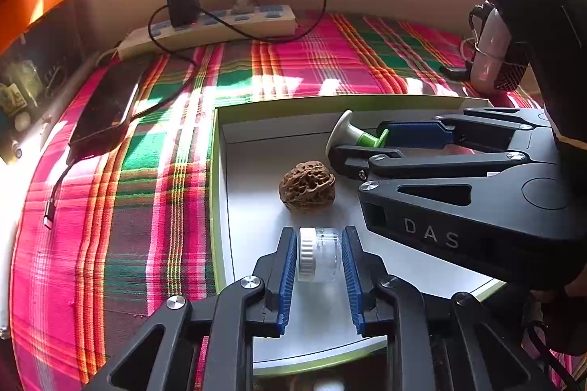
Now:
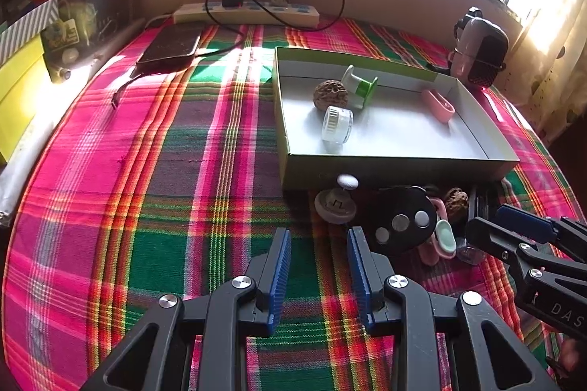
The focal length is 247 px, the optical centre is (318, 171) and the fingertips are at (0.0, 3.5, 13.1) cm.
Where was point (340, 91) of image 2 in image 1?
[321, 186]
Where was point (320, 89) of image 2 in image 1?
[287, 186]
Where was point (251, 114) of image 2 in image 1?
[196, 230]
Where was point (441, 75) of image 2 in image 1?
[465, 94]
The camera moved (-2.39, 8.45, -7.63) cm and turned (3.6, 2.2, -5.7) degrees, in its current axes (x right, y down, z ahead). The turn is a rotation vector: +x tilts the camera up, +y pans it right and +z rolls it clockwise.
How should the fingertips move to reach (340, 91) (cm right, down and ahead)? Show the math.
Match in image 1: (321, 186)
Lens distortion: small
Without the rotation = (321, 186) rotated by (-3.6, -2.2, 5.7) degrees = (309, 201)
Shift in y = 201 - 91 = 110 px
Pixels from centre = 201 - 171 = 30 px
Depth = (focal length * move down - pixels from centre * move ahead) / shift = (247 * 8.45 - 30 * (-7.63)) / 110 = (2087.15 - (-228.9)) / 110 = 2316.05 / 110 = 21.1 cm
Right of the camera ~ 2.0 cm
Down from the camera ~ -7.1 cm
From the fingertips = (right, down, depth) - fingertips = (2.0, -7.1, 21.1) - (0.0, 3.5, 13.1) = (2.0, -10.6, 8.0) cm
Is that point where the fingertips would close? no
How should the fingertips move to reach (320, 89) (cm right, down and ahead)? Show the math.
Match in image 1: (287, 186)
Lens distortion: small
Without the rotation = (287, 186) rotated by (-3.6, -2.2, 5.7) degrees = (275, 198)
Shift in y = 198 - 89 = 109 px
Pixels from centre = 198 - 171 = 27 px
Depth = (focal length * move down - pixels from centre * move ahead) / shift = (247 * 8.45 - 27 * (-7.63)) / 109 = (2087.15 - (-206.01)) / 109 = 2293.16 / 109 = 21.0 cm
Right of the camera ~ 0.2 cm
Down from the camera ~ -7.3 cm
From the fingertips = (right, down, depth) - fingertips = (0.2, -7.3, 21.0) - (0.0, 3.5, 13.1) = (0.2, -10.8, 7.9) cm
Is that point where the fingertips would close? no
